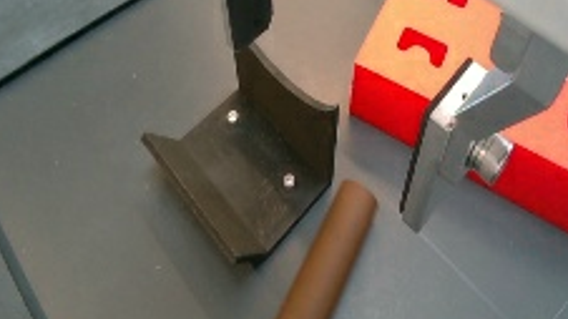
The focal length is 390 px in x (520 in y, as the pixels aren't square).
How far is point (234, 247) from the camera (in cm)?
28.0
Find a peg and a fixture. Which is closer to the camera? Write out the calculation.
Peg: at (312, 305), depth ≈ 27.3 cm
Fixture: at (247, 162), depth ≈ 34.4 cm
Comparison: 27.3 < 34.4
Closer to the camera: peg
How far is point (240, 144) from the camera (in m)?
0.352
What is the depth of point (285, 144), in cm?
35.3
